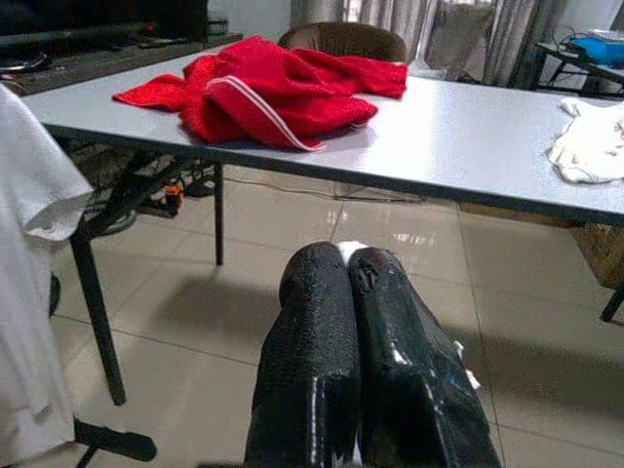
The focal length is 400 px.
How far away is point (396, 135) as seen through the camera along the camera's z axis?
60.0 cm

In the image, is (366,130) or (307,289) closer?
(307,289)

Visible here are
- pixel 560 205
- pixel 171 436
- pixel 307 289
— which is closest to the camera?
pixel 307 289

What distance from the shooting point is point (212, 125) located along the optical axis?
485 millimetres

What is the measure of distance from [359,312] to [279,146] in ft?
1.48

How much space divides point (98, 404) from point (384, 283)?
1.08 meters

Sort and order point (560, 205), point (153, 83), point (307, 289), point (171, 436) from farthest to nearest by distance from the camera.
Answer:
point (171, 436) → point (153, 83) → point (560, 205) → point (307, 289)

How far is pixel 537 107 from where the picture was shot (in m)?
0.83

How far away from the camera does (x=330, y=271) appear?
79 mm

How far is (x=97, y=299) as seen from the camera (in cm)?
77.1

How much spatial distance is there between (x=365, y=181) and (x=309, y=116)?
4.63 inches

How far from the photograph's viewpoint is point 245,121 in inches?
18.17

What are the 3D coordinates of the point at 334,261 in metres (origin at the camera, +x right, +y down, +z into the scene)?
(0.004, 0.006, 0.083)

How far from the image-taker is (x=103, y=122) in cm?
54.4

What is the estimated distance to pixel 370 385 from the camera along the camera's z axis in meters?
0.06

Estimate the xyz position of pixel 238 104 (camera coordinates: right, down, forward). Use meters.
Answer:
(-0.087, -0.144, 0.448)

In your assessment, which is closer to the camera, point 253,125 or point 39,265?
point 253,125

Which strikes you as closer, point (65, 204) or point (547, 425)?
point (65, 204)

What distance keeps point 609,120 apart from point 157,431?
1052mm

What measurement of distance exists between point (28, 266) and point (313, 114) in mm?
454

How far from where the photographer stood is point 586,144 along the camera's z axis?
563 millimetres

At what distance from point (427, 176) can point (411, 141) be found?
12.4cm

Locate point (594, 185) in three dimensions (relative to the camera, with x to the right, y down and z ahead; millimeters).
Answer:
(334, -59, 486)
